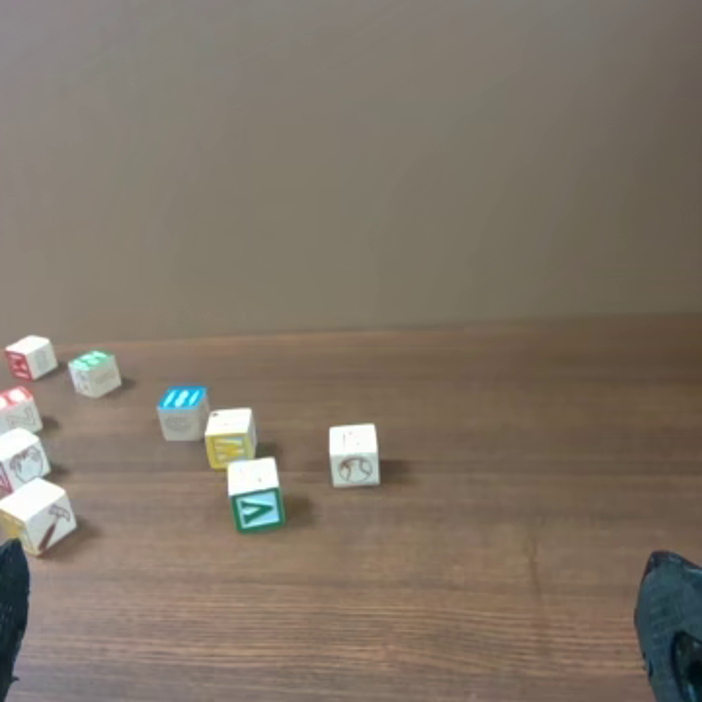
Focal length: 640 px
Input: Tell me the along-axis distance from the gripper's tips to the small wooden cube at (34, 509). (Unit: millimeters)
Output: approximately 223 millimeters
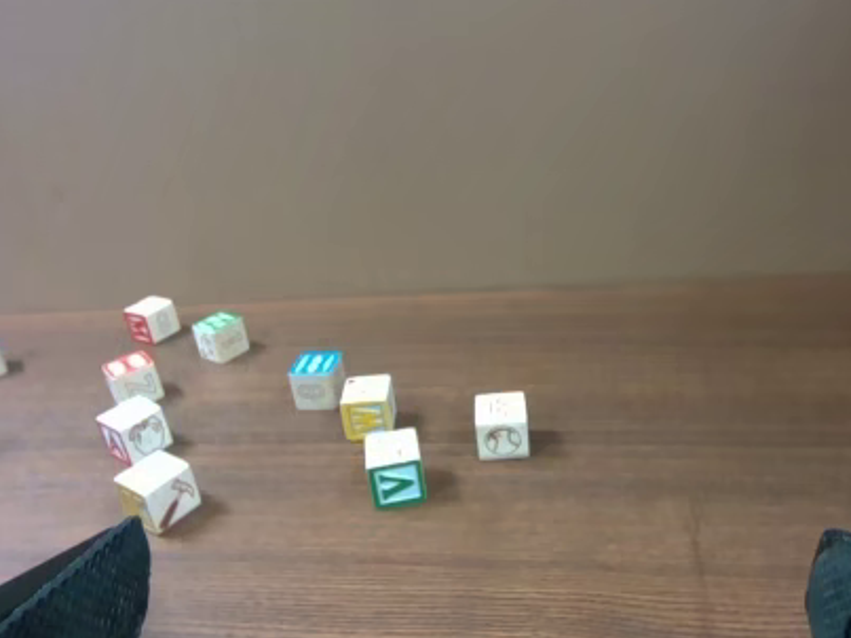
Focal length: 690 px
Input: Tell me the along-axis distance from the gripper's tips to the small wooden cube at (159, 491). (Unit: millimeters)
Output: approximately 221 millimeters
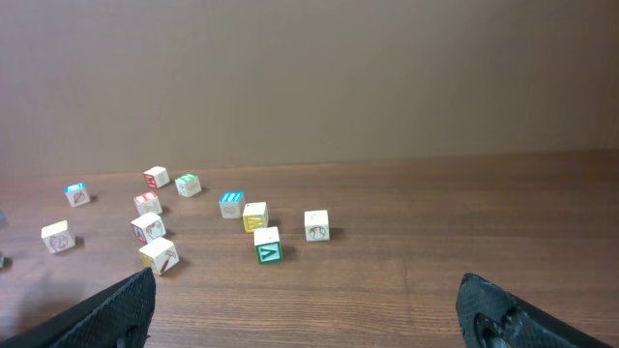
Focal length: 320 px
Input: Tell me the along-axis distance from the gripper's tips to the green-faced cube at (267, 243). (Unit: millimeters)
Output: approximately 229 millimeters
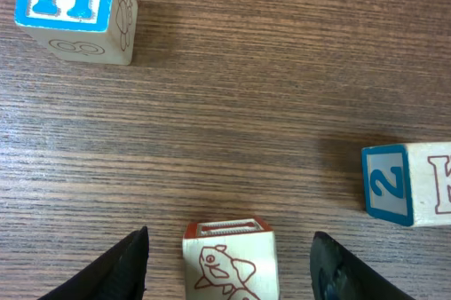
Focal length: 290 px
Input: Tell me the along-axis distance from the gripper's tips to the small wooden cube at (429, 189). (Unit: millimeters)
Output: approximately 11 millimeters
